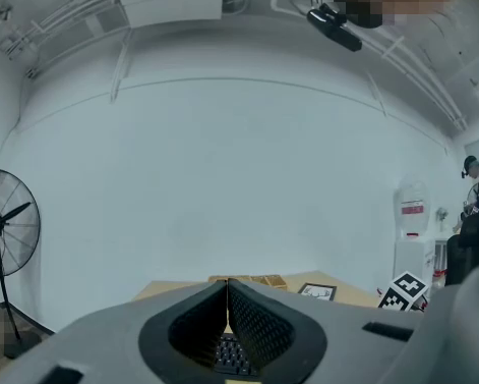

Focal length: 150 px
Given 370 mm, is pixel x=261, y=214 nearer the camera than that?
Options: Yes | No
No
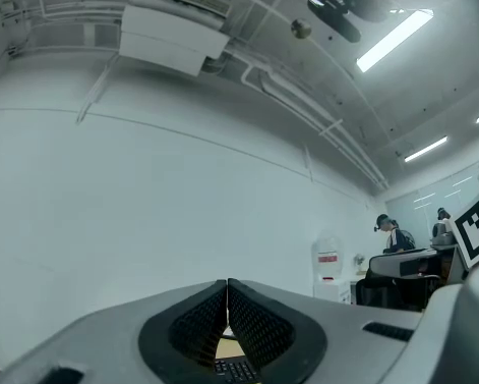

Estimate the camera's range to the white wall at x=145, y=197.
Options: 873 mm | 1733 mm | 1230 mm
873 mm
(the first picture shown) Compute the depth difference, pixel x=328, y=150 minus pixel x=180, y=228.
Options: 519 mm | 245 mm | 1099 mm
245 mm
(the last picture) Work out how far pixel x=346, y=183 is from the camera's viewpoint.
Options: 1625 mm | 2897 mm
2897 mm
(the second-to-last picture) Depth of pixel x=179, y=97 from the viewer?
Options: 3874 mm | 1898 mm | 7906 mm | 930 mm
930 mm
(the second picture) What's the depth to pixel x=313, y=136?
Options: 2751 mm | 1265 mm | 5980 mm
2751 mm
